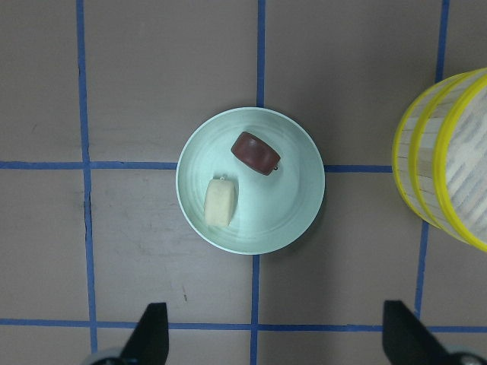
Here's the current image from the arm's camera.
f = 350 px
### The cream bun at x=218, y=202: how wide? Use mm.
roughly 39 millimeters

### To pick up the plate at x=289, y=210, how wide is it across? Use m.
roughly 0.199 meters

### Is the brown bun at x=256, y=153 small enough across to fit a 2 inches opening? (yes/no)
yes

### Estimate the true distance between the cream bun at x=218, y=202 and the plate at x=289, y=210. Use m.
roughly 0.106 meters

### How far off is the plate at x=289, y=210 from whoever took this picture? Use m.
roughly 0.498 meters

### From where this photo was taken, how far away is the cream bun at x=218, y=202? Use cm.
roughly 45.8 centimeters

